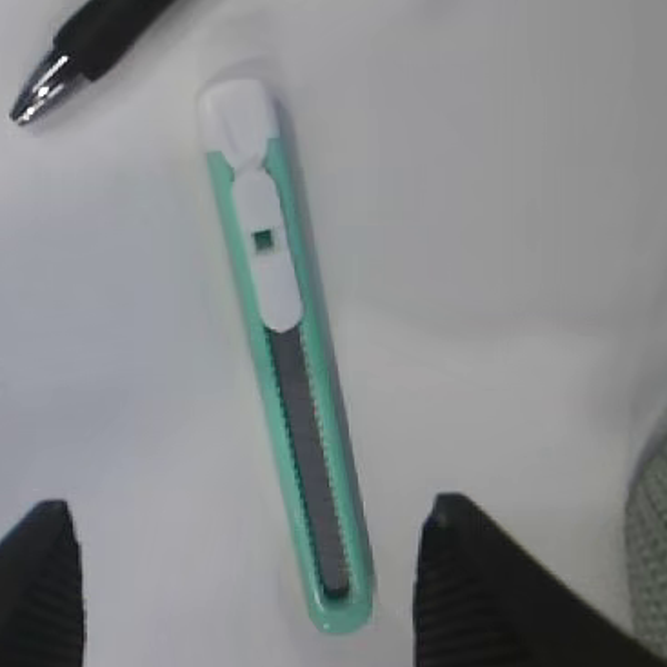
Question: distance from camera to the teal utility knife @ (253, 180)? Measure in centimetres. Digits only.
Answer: 18.0

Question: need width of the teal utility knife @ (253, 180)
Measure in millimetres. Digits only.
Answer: 16

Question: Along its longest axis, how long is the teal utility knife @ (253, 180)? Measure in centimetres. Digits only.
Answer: 12.9

